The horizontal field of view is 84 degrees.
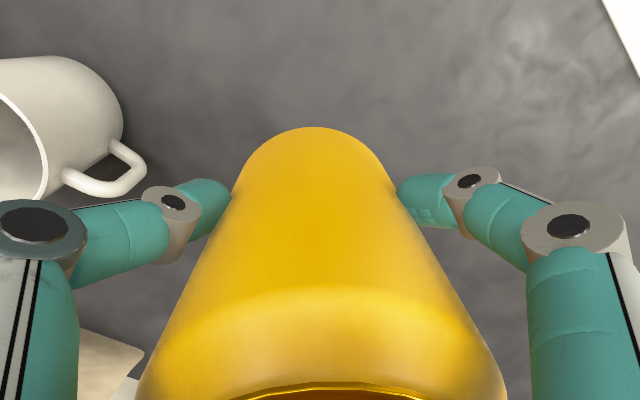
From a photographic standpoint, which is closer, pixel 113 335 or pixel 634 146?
pixel 634 146

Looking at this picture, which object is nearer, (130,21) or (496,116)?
(130,21)

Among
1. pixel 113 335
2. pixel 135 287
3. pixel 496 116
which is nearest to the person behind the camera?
pixel 496 116

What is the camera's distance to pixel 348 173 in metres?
0.138

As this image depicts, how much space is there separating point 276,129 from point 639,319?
26.9cm

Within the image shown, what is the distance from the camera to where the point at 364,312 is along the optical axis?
70 millimetres

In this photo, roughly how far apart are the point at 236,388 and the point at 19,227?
6.1cm

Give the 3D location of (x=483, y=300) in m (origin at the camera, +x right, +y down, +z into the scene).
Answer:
(0.180, 0.110, 0.390)

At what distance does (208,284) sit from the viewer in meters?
0.087

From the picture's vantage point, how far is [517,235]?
97 mm

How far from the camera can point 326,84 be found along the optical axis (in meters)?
0.287

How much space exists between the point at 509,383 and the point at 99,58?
56.4cm

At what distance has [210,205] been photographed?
0.133m

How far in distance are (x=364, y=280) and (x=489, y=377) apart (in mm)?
36

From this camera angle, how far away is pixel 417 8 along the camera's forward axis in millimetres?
264

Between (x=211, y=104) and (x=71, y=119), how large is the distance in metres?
0.099

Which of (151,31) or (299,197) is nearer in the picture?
(299,197)

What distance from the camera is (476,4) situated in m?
0.263

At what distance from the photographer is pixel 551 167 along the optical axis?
32.1 cm

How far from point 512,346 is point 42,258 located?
0.478 m

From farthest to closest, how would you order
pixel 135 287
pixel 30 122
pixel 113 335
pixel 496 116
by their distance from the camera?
pixel 113 335
pixel 135 287
pixel 496 116
pixel 30 122

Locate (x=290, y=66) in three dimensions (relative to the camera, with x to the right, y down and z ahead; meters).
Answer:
(-0.023, -0.105, 0.280)

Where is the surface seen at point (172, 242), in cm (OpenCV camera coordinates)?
(-4.9, 1.4, 11.8)
